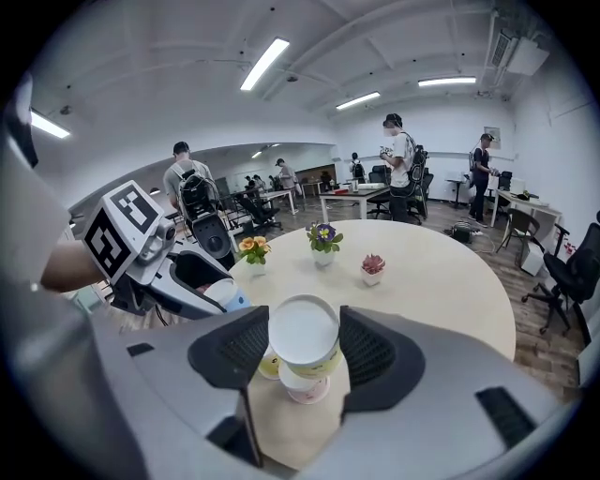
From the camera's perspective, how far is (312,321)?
10.5cm

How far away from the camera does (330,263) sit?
0.49 meters

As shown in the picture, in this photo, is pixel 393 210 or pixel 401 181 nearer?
pixel 401 181

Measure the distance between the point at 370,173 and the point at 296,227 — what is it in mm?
2129

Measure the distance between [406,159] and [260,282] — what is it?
1754mm

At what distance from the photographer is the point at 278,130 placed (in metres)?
3.32

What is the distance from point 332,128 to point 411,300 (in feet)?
19.81

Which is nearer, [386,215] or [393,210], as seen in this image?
[393,210]

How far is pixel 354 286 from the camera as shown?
1.222 feet

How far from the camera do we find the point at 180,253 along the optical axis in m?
0.16

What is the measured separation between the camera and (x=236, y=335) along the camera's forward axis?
0.07 meters

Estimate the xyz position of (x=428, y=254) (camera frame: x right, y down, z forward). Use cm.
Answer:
(44.9, 5.9, 41.2)

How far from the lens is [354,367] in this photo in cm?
8.1

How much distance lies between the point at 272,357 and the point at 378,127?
5.46m

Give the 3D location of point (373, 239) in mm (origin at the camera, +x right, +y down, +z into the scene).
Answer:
(310, 6, 597)

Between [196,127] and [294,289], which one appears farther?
[196,127]

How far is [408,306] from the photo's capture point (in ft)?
0.88

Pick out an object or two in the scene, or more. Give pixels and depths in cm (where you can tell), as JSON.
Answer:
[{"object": "pale yellow cup", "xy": [268, 364], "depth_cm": 16.4}, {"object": "yellow-green cup", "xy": [304, 337], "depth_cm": 10.0}, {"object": "pink cup", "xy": [306, 385]}]
